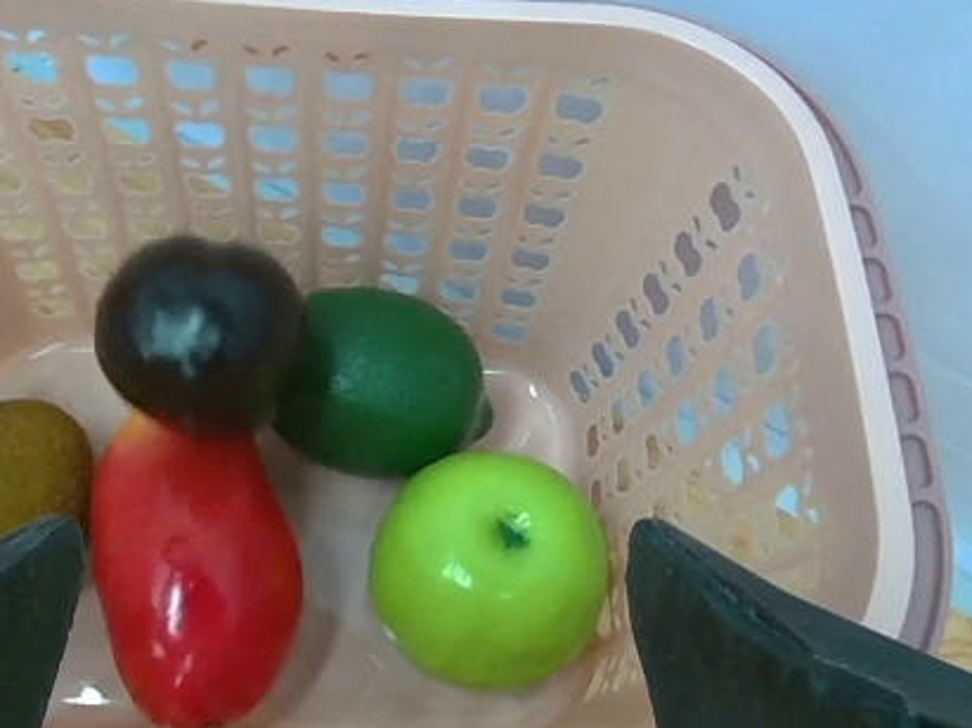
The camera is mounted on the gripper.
Query: Numbering the items starting from the image's right edge, which gets number 1, the red fruit at (192, 570) or the green apple?
Result: The green apple
Query: If the arm slides the green apple to the left in the image, does that move it away from or toward the red fruit at (192, 570)?
Result: Toward
